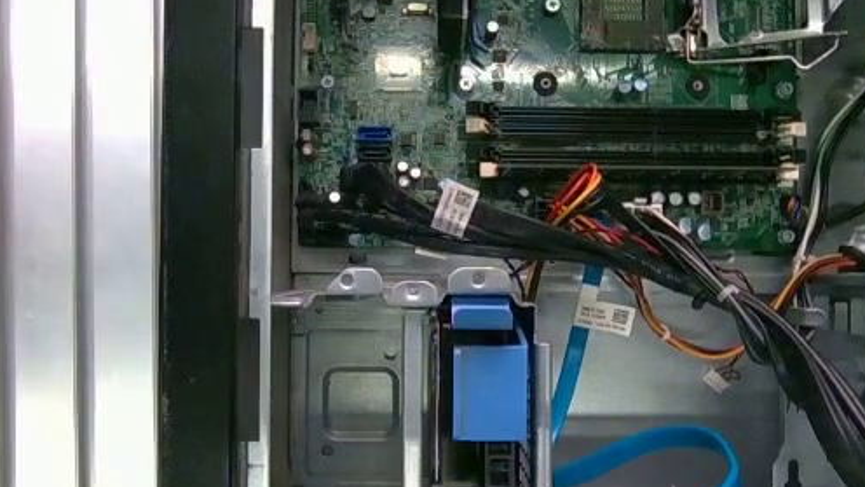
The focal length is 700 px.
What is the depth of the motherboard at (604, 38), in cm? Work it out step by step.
True size ≈ 22.7 cm
Opposite edges: (298, 35), (785, 41)
Apparent size = √((785 - 298)² + (41 - 35)²) = 487 px
Distance = focal length · true size / apparent size = 700 · 22.7 / 487 = 32.6 cm
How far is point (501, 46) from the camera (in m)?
0.335
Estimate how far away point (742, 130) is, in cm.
32.9
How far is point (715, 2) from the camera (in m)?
0.331
